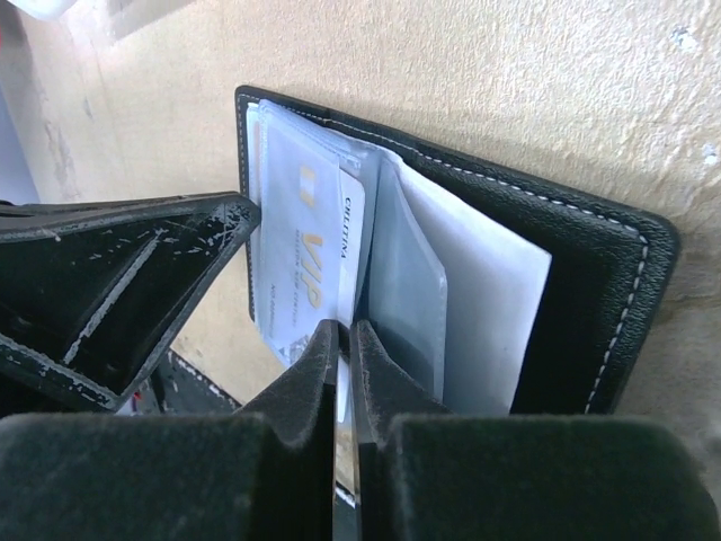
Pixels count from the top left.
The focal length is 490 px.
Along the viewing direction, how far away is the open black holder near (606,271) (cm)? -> 9.4 centimeters
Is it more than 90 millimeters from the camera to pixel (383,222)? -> yep
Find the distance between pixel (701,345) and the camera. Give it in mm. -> 94 millimeters
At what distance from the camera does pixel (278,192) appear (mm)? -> 154 millimeters
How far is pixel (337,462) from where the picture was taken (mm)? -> 81 millimeters
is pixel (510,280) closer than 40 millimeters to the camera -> nope
